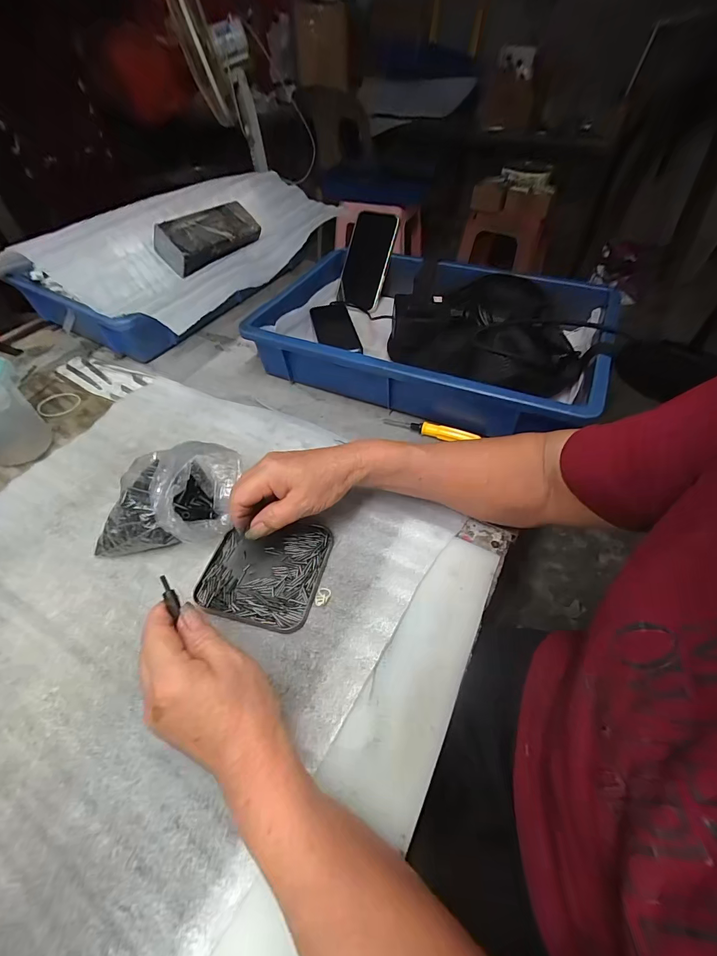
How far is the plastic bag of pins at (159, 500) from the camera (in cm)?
36.5
